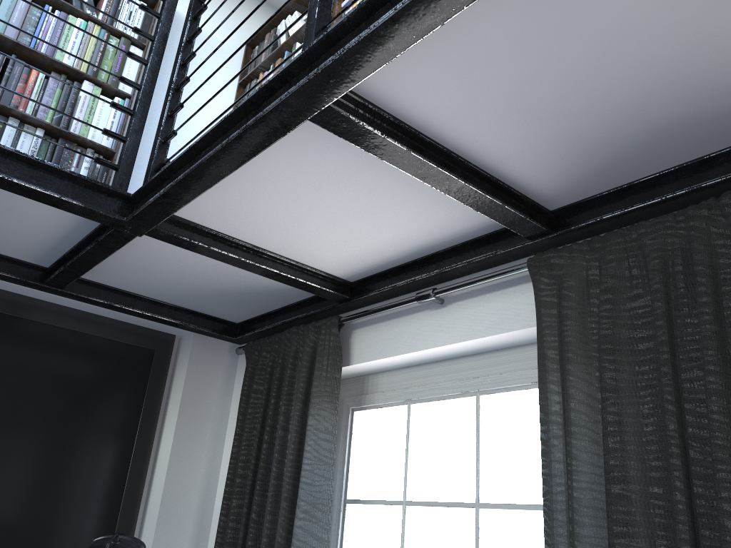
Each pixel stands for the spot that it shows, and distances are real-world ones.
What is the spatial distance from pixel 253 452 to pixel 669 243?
5.67 ft

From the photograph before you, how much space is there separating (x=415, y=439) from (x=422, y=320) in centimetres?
43

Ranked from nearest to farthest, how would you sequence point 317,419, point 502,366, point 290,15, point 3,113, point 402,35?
point 402,35 < point 502,366 < point 317,419 < point 3,113 < point 290,15

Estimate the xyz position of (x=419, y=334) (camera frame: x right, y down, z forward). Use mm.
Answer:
(184, 292, 2159)

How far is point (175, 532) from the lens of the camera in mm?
2672

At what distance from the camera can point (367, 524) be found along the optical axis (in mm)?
2254

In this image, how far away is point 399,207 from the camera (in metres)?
1.85

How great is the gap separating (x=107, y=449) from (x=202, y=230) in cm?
124

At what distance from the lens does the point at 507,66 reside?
1.26m

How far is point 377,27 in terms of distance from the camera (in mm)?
1089

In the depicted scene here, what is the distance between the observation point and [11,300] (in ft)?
8.54

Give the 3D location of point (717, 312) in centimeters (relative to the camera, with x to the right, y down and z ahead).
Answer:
(74, 13, 133)

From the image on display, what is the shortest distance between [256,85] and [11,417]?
1.82 m

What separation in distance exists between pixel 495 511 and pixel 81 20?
99.2 inches

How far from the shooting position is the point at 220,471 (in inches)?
113

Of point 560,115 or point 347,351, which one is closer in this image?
point 560,115

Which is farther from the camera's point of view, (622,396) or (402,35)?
(622,396)

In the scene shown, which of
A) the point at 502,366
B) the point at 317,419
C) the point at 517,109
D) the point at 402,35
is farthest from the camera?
the point at 317,419

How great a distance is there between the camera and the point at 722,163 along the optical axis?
148cm

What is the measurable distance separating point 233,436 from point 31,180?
1.56 m

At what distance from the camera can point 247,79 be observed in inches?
137

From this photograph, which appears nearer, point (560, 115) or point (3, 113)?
point (560, 115)

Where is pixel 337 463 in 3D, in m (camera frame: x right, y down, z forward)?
(-0.11, 0.84, 2.46)
